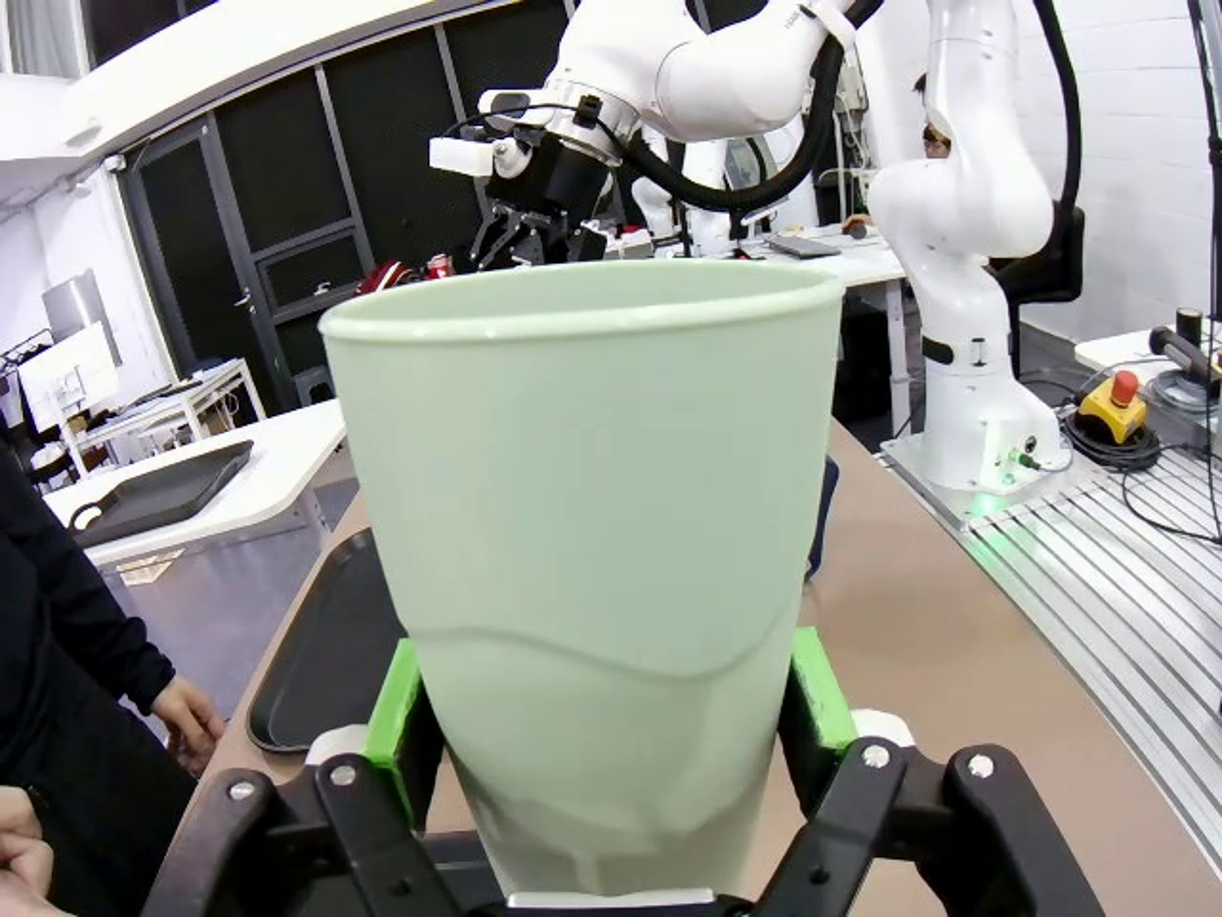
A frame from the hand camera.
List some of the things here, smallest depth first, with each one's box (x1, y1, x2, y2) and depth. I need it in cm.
- black tray: [246, 531, 407, 753], 51.2 cm
- white desk: [1075, 331, 1178, 386], 93.5 cm
- black tray: [69, 441, 254, 548], 103.0 cm
- white desk: [44, 401, 346, 565], 116.2 cm
- white desk: [750, 231, 913, 436], 195.6 cm
- laptop: [768, 235, 842, 260], 223.5 cm
- white desk: [67, 359, 267, 458], 319.9 cm
- white monitor: [19, 323, 120, 432], 330.4 cm

